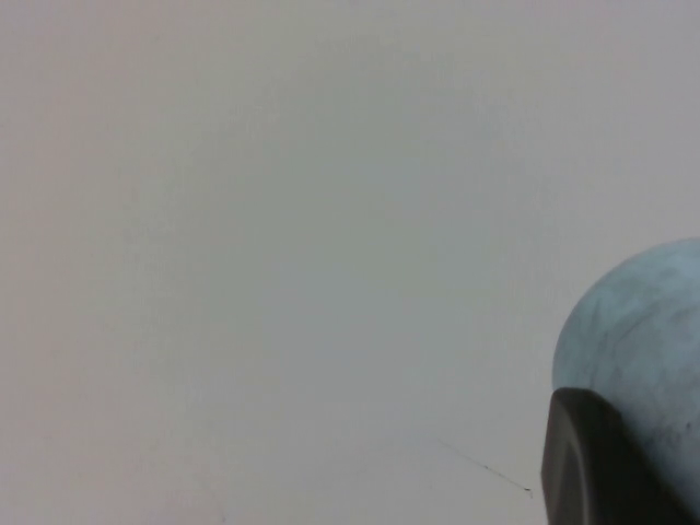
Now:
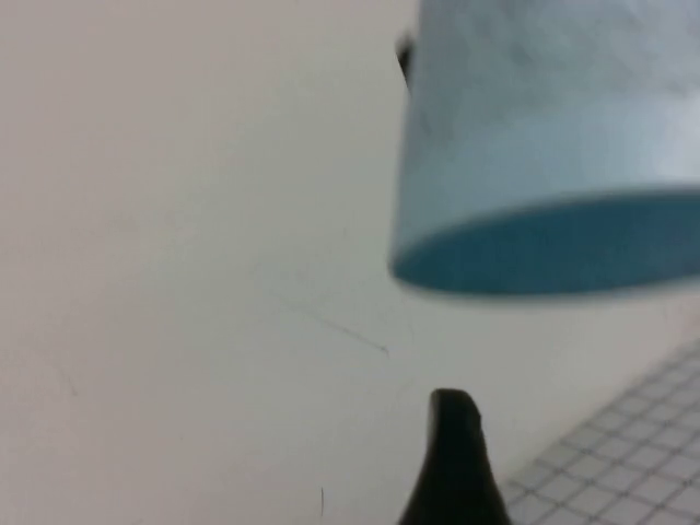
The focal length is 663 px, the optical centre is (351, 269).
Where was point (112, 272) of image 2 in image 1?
[279, 403]
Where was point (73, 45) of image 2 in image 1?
[260, 199]
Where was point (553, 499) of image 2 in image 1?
out of view
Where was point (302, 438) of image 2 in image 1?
out of view
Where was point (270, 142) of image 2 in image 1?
[428, 279]
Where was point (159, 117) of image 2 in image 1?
[328, 259]
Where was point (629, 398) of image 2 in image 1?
out of view
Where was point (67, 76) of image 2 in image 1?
[253, 225]
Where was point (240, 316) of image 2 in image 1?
[395, 450]
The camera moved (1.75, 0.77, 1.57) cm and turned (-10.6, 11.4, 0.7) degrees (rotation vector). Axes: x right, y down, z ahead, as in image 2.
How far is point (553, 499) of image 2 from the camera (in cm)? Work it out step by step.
Same point in image 1: out of view, so can't triangulate
Estimated depth ~ 71.1 cm
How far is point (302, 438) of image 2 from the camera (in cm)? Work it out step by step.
Same point in image 1: out of view, so can't triangulate
Estimated depth ~ 58.1 cm
